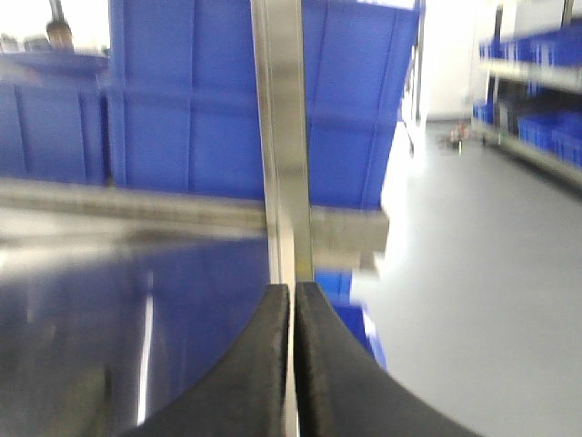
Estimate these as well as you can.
Is pixel x=492, y=260 more remote from the camera than pixel x=324, y=96? yes
Is pixel x=228, y=388 more remote from the camera than pixel x=230, y=87? no
Is pixel x=66, y=164 more remote from the camera than pixel x=477, y=334? no
